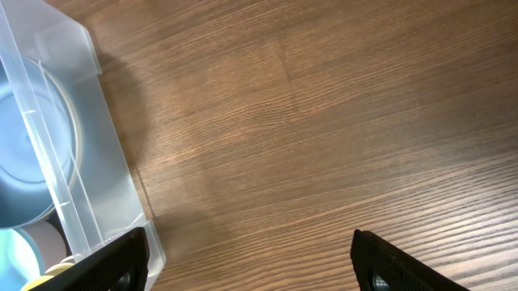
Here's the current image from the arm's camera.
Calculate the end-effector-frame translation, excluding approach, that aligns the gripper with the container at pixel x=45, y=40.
Left 21.4 centimetres; up 5.8 centimetres.
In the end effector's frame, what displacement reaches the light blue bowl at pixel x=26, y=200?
Left 28.7 centimetres; down 12.6 centimetres; forward 19.0 centimetres.
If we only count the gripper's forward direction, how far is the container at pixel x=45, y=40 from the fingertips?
20.8 centimetres.
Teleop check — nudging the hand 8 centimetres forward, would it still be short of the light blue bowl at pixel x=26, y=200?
Yep.
